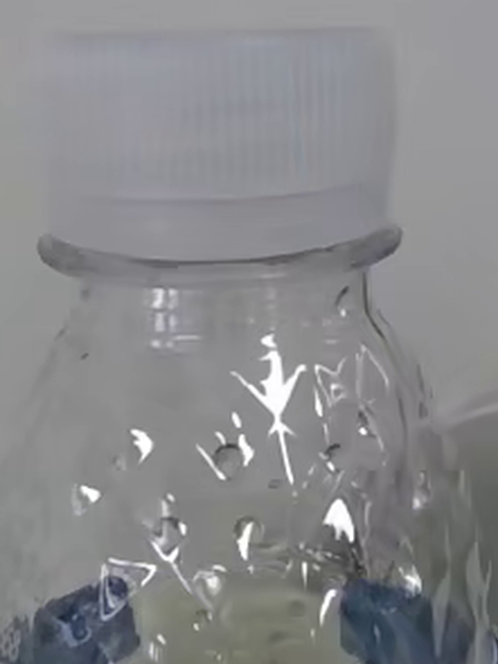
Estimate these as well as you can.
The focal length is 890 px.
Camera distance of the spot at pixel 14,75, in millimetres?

313 millimetres

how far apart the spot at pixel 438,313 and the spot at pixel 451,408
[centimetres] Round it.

6 centimetres

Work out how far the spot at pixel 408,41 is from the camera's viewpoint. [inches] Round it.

16 inches

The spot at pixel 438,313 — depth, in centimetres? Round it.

47 centimetres

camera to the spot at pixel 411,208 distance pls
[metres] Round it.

0.44 metres

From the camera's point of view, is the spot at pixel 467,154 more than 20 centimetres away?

yes

